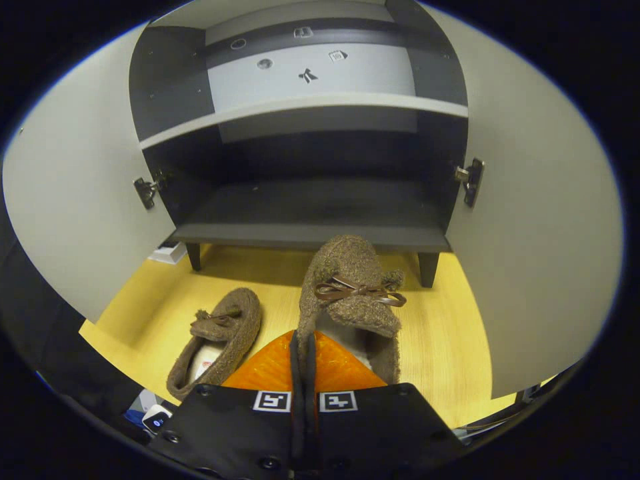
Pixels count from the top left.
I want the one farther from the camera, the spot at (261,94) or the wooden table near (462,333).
The spot at (261,94)

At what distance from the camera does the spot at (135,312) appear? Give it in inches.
11.3 in

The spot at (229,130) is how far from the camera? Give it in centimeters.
43.1 cm

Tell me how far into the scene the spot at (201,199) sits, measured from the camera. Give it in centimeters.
40.3 cm

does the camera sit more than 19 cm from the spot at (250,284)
Yes

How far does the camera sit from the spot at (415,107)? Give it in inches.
6.3 in

